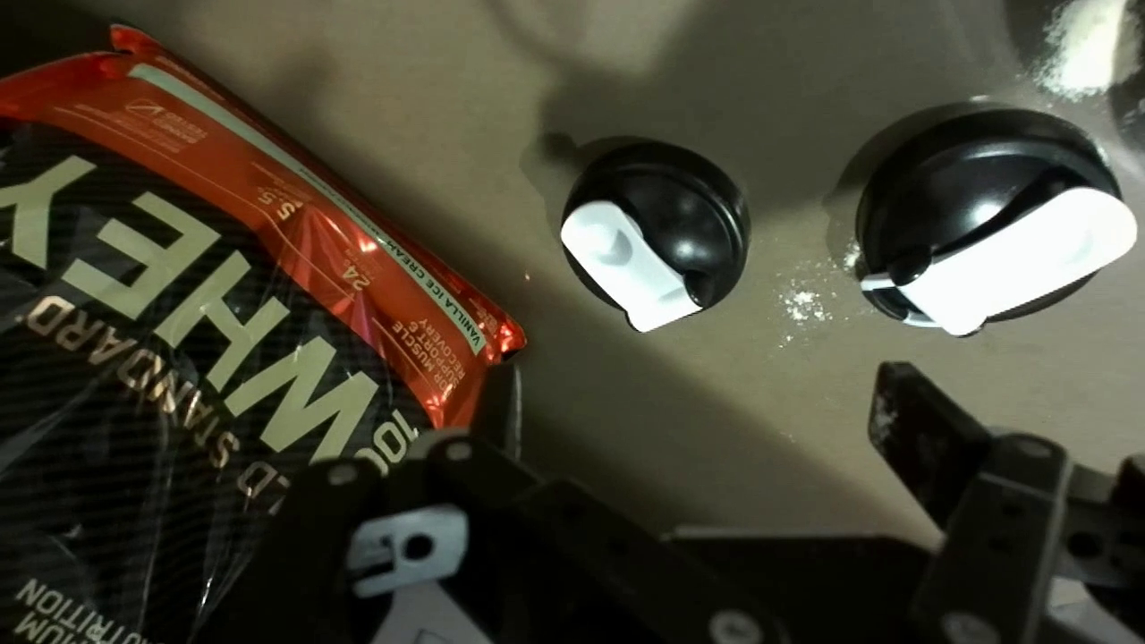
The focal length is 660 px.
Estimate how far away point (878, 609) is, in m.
0.08
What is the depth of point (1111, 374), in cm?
31.8
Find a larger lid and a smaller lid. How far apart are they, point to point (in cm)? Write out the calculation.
Larger lid: pixel (962, 175), depth ~ 25.8 cm
Smaller lid: pixel (688, 192), depth ~ 30.1 cm
Difference in the image plane ~ 10.0 cm
Depth difference = 30.1 - 25.8 = 4.3 cm
Distance = sqrt(difference in the image plane**2 + depth difference**2) = sqrt(10.0**2 + 4.3**2) = 10.9 cm
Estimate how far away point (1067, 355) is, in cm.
31.9
